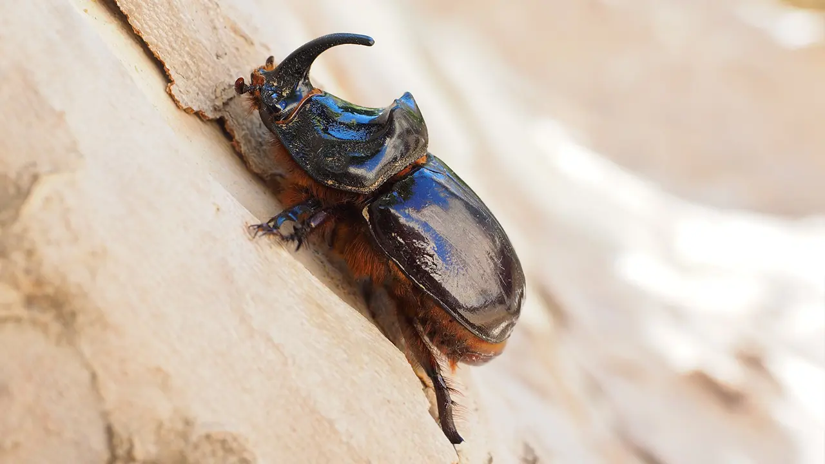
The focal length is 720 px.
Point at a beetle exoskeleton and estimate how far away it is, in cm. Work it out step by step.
Position in the image: (390, 214)
Edges: (271, 59), (495, 353)
Span in pixels = sqrt((495 - 271)**2 + (353 - 59)**2) = 370 px
Physical span ~ 3.3 cm
Distance from the camera = focal length * physical span / span in pixels = 720 * 3.3 / 370 = 6.4 cm
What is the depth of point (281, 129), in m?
0.063
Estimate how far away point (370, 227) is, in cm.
6.3
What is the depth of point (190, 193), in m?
0.048
